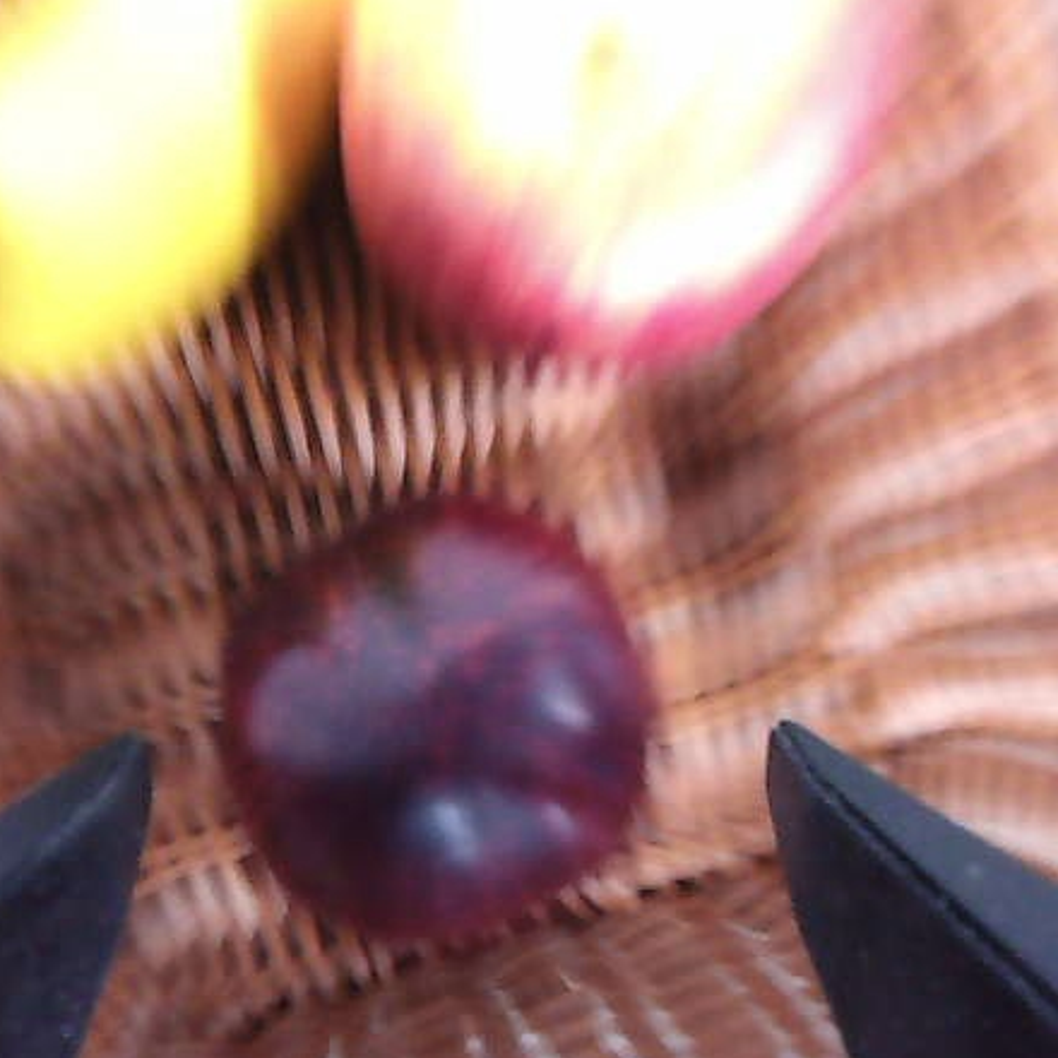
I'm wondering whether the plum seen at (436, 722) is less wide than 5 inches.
Yes
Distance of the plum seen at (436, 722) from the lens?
5.2 inches
